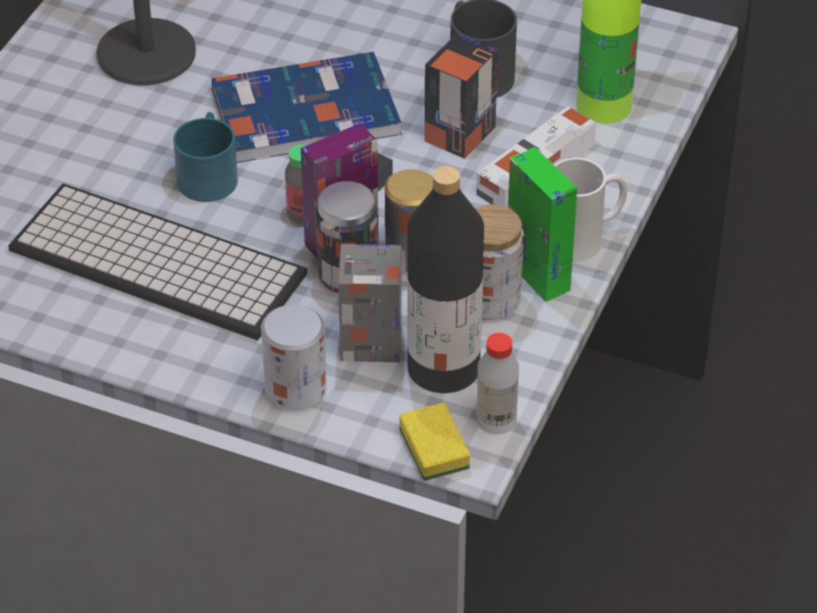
**Question:** Please report the distance between the lens and the can at <294, 357>. Reply in plain English.
**Answer:** Its depth is about 2.76 m.

**Question:** If I'm looking through this camera, how far away is the mug at <206, 159>? Reply in plain English.
**Answer:** Roughly 3.03 m from the viewpoint.

**Question:** In this picture, how far from the camera is the box at <543, 221>? Reply in plain English.
**Answer:** Looks like 2.87 m.

